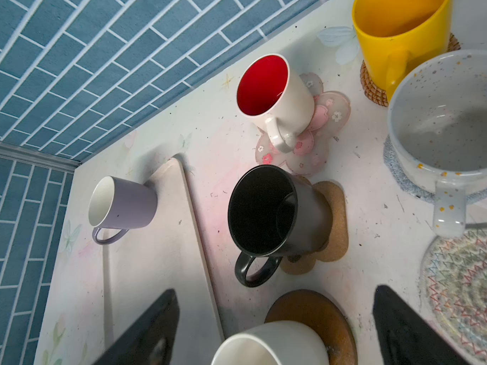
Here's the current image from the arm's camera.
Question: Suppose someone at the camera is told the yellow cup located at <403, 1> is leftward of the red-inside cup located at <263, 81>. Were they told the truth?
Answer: no

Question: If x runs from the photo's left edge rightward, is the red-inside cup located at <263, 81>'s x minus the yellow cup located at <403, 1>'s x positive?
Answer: no

